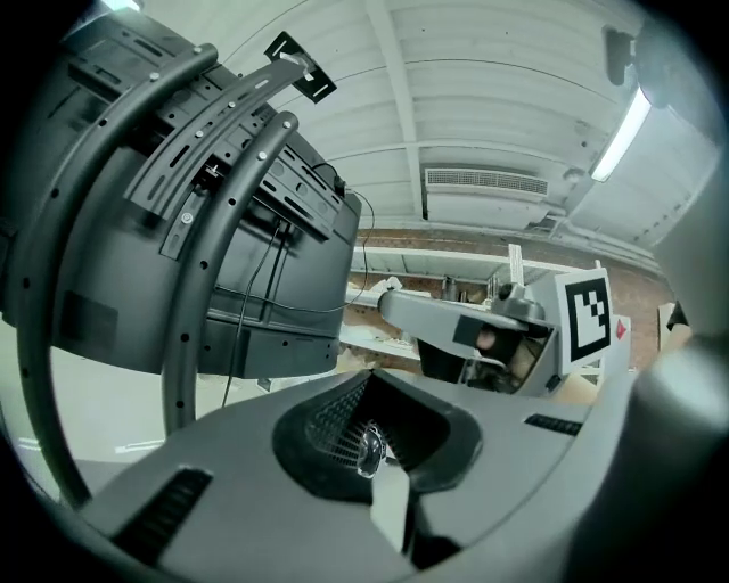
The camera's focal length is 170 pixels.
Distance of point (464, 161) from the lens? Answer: 56.3 inches or so.
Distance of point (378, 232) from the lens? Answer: 99.1 inches or so.
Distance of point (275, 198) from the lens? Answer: 11.2 inches or so.
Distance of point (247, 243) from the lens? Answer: 12.4 inches or so.
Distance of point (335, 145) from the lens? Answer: 62.5 inches or so.
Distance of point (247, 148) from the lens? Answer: 7.7 inches or so.
